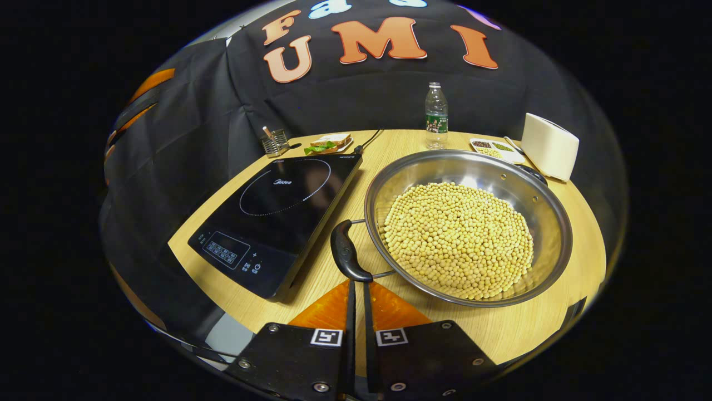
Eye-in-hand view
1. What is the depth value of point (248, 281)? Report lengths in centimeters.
16.2
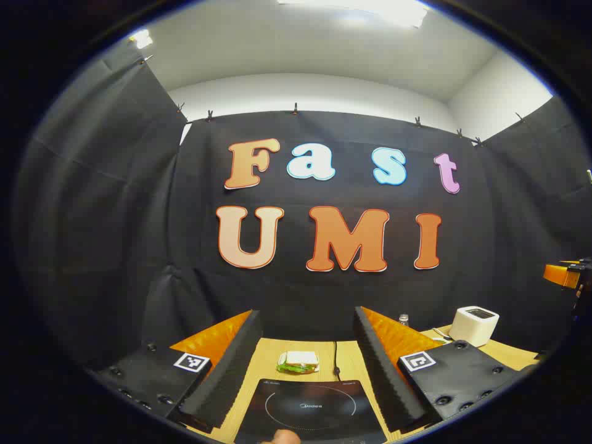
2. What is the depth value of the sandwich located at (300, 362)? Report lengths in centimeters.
48.7
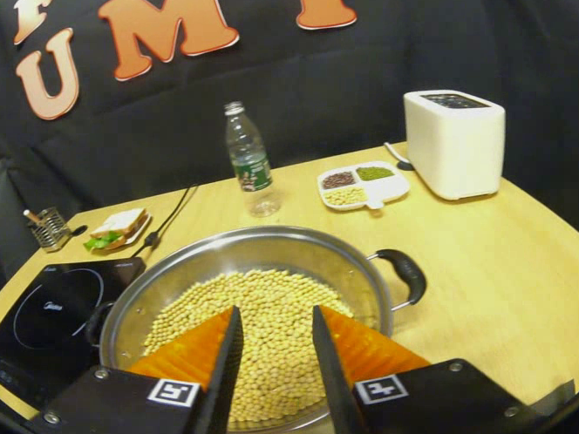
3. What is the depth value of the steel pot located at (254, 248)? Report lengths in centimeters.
32.7
